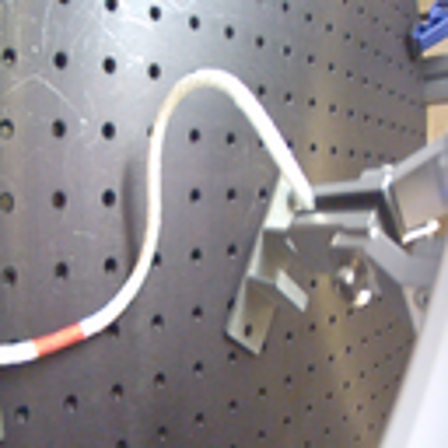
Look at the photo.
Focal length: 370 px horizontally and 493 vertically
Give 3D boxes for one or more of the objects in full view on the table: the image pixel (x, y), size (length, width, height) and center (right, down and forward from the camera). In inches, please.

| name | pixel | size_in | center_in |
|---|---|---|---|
| metal bracket | [267, 281] | [3.2, 1.2, 1.1] | [1.3, 0.8, 8.6] |

